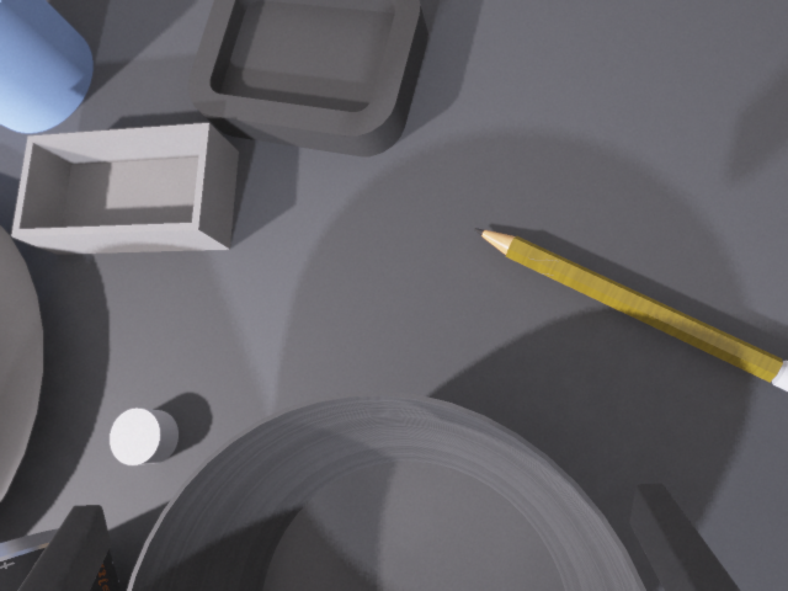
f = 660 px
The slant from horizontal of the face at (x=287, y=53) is 0 degrees.
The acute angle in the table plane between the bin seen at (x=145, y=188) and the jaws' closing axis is 4 degrees.
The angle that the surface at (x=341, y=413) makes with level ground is 76 degrees.
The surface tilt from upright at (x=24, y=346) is 75 degrees.
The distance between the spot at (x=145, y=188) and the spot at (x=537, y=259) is 14 centimetres.
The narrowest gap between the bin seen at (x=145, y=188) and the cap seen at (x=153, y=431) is 6 centimetres.
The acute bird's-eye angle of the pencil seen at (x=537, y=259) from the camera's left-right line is 30 degrees.
